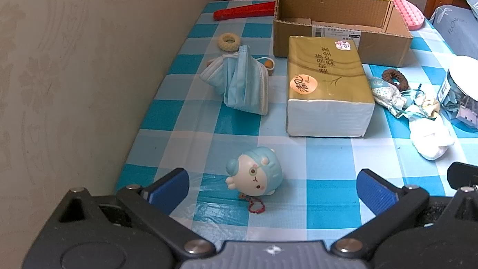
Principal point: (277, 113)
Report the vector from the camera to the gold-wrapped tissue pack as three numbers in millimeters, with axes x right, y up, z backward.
60, 27, -277
